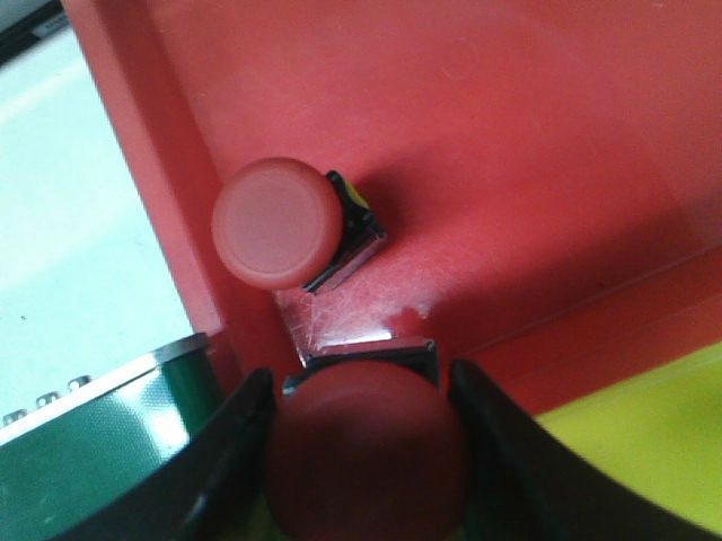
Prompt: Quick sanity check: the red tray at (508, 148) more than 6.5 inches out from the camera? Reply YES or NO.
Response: YES.

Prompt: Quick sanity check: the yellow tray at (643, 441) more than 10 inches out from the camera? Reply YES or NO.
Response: NO.

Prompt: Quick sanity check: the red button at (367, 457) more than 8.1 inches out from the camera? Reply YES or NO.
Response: NO.

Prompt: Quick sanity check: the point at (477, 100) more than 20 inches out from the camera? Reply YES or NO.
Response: NO.

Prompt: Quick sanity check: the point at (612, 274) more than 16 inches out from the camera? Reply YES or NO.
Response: NO.

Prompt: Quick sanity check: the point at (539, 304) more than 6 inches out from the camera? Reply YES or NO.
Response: YES.

